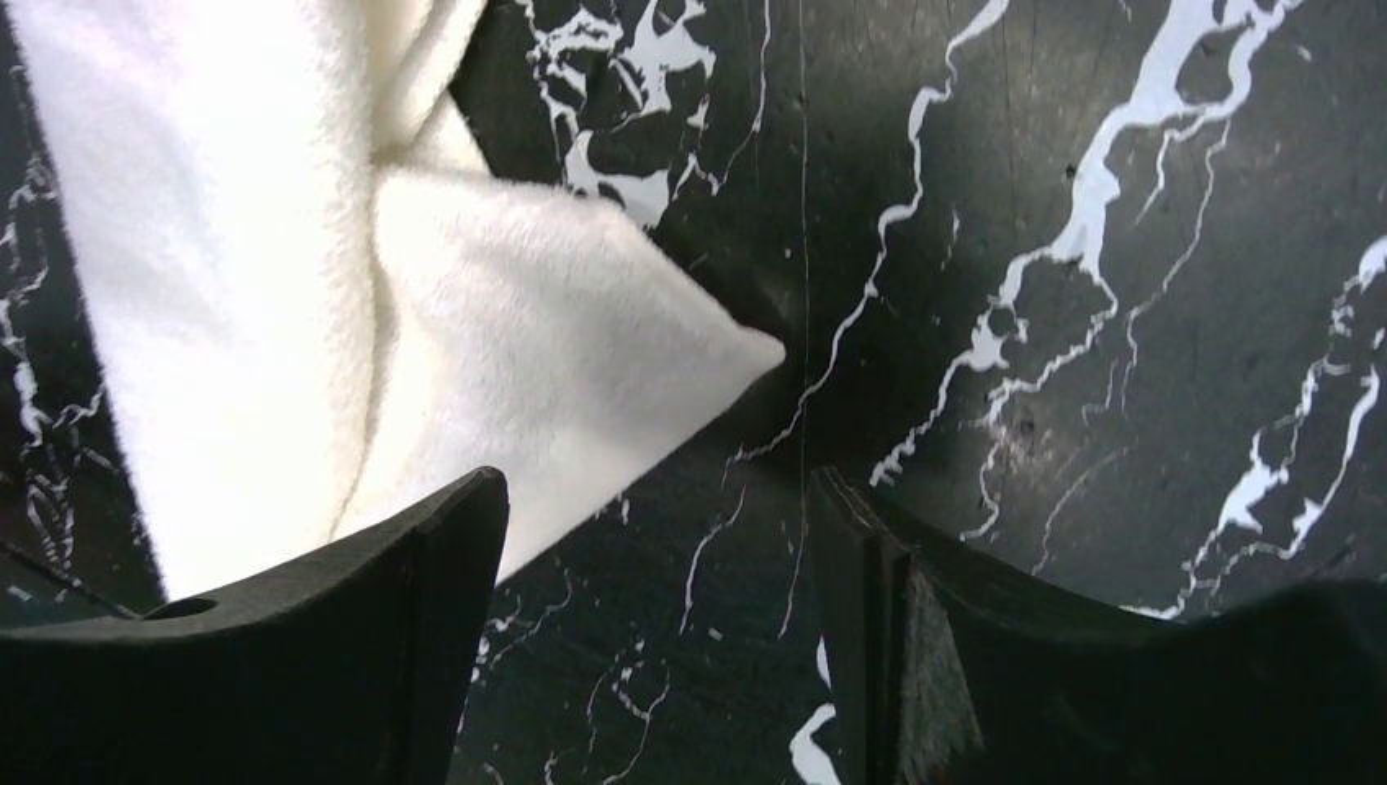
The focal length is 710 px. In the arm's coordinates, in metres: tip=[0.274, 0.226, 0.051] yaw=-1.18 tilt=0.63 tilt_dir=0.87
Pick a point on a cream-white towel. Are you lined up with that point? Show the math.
Cream-white towel: pixel (491, 311)
Going straight down, the gripper lands at: (704, 422)
Offset right in the picture ≈ -0.050 m
Offset up in the picture ≈ 0.028 m
Picture right, in the arm's axes = (cos(yaw), sin(yaw)) = (cos(-1.18), sin(-1.18)) = (0.381, -0.925)
Picture up, in the arm's axes = (-sin(yaw), cos(yaw)) = (0.925, 0.381)
Move = offset right × picture right + offset up × picture up = -0.050 × (0.381, -0.925) + 0.028 × (0.925, 0.381) = (0.007, 0.057) m
Target = tip + move = (0.274, 0.226) + (0.007, 0.057) = (0.281, 0.283) m
Length of the move = √(0.007² + 0.057²) = 0.057 m
Lined up (within 0.02 m)? 0.057 ≥ 0.02, so no
